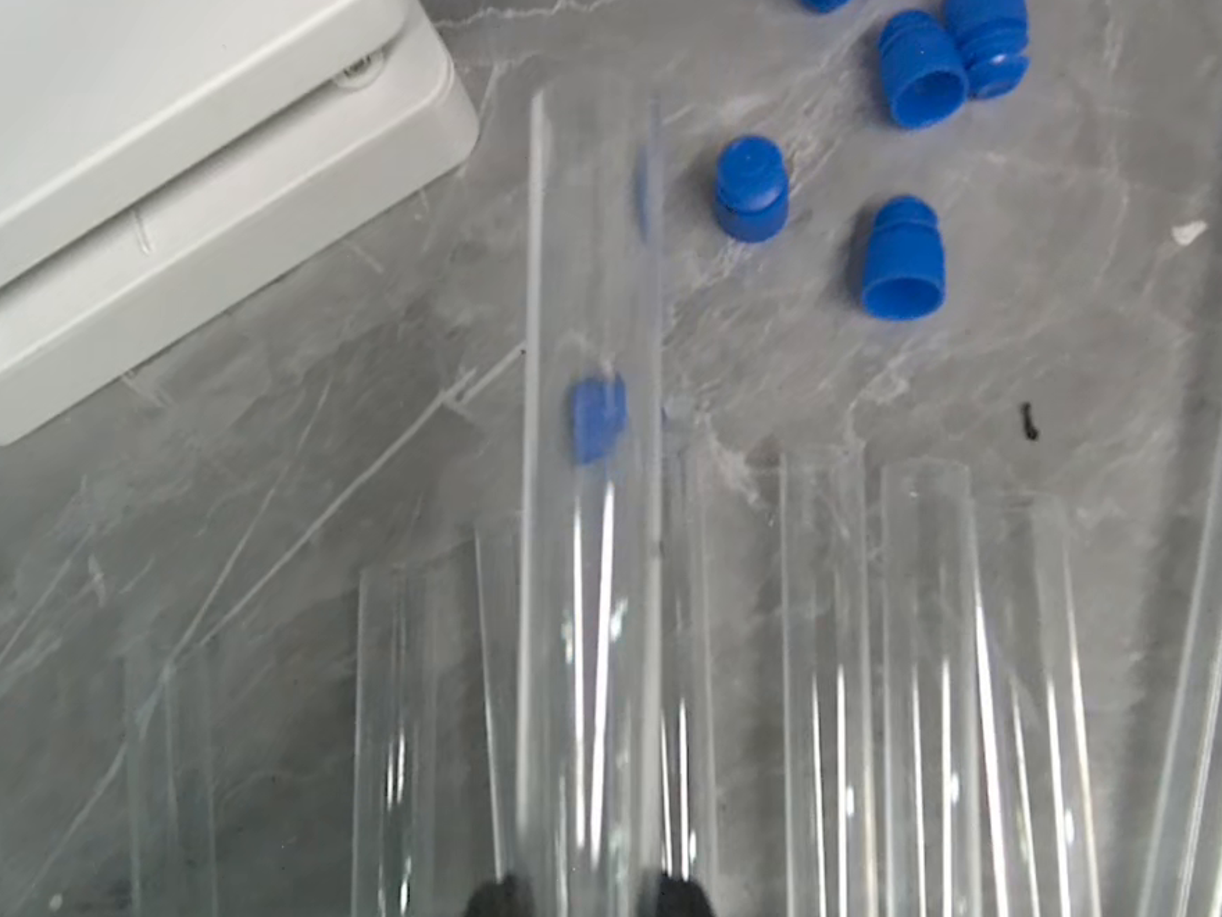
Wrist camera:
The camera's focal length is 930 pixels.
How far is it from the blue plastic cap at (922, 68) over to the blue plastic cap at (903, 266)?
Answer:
~41 millimetres.
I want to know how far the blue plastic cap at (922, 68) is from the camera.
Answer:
~186 millimetres.
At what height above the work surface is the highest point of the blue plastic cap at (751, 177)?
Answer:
~16 millimetres.
